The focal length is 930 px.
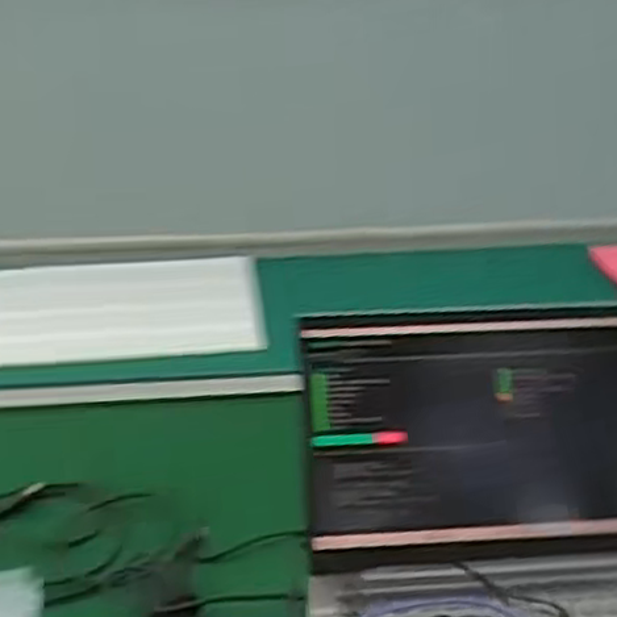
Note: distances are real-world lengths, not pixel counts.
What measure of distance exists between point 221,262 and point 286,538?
0.745m

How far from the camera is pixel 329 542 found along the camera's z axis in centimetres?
74.9

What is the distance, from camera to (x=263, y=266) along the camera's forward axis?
4.930ft

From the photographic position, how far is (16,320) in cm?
138.4

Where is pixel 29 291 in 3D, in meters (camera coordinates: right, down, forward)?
(-0.401, -0.021, 1.403)

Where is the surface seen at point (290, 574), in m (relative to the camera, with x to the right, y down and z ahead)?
(-0.015, 0.210, 0.726)

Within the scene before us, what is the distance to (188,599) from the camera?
0.704 metres

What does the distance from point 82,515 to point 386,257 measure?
0.794m

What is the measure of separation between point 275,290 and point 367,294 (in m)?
0.150

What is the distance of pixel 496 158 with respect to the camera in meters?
1.575

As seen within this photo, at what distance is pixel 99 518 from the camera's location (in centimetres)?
85.7

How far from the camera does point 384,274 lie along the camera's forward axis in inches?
60.21

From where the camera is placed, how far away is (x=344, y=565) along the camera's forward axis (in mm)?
740

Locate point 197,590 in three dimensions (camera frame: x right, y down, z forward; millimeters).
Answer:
(-85, 217, 709)

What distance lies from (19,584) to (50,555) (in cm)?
14.7

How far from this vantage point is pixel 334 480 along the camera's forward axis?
0.744 metres
